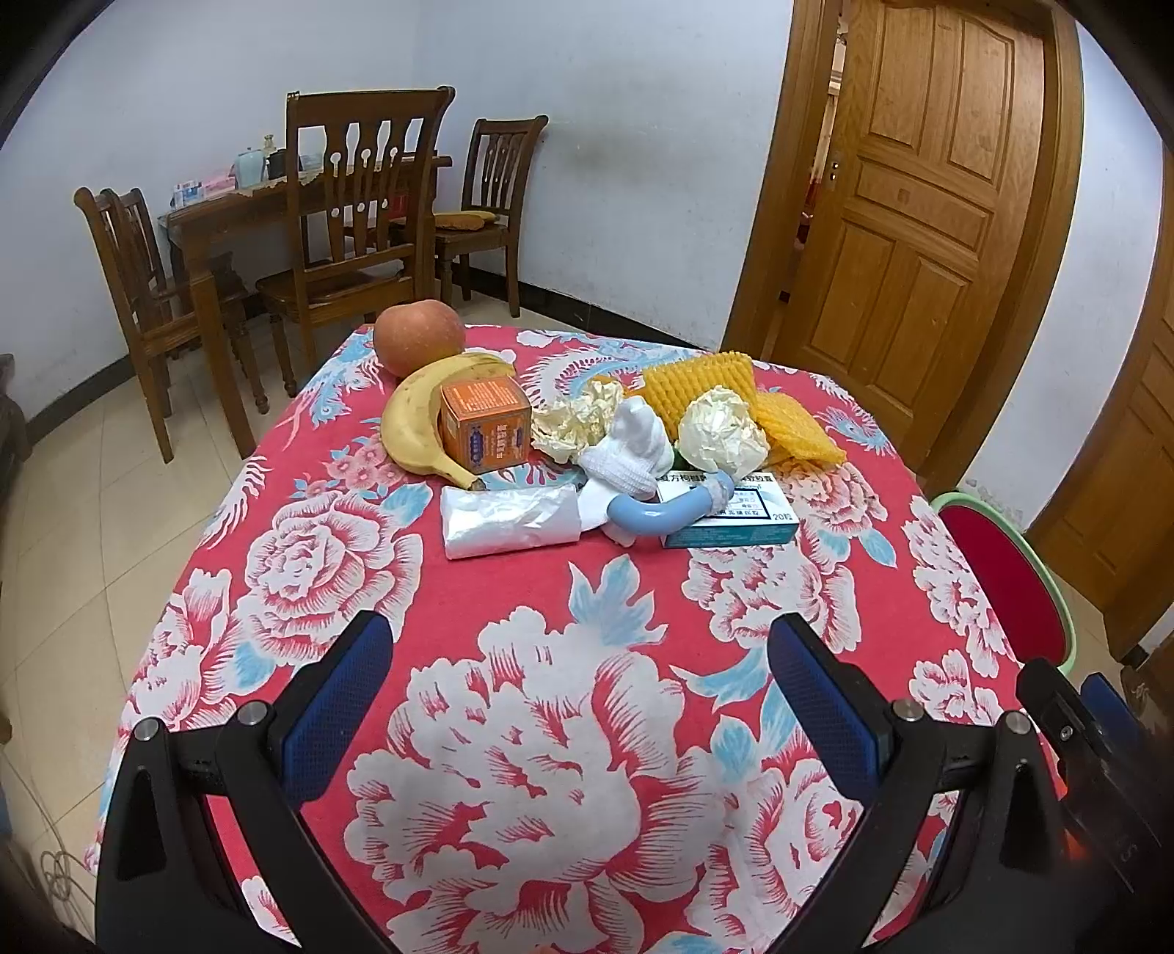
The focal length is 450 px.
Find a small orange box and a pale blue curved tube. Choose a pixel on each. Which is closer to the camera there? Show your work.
Small orange box: at (486, 423), depth ≈ 26.1 cm
Pale blue curved tube: at (664, 514), depth ≈ 22.9 cm
Comparison: 22.9 < 26.1
Answer: pale blue curved tube
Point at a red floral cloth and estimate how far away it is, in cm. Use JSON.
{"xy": [513, 661], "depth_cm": 19.3}
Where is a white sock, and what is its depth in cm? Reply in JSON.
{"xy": [631, 445], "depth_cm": 24.8}
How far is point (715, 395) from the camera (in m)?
0.283
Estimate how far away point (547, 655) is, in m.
0.198
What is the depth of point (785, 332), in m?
1.652
